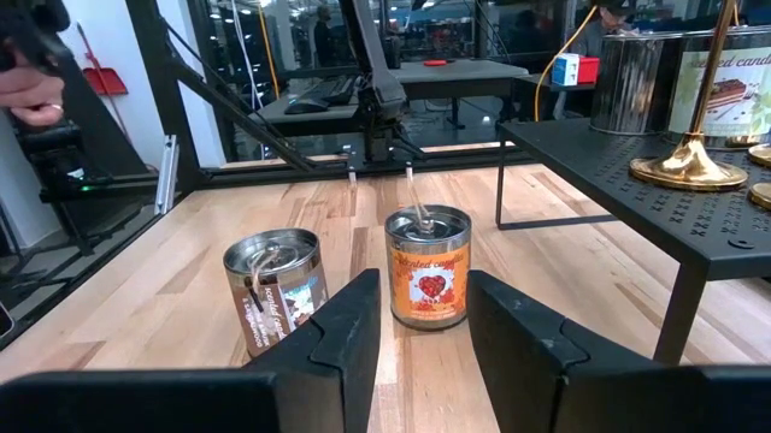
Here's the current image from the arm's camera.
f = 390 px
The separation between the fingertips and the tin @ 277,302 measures 207 mm.
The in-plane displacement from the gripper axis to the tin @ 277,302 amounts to 92 mm to the left and 105 mm down.
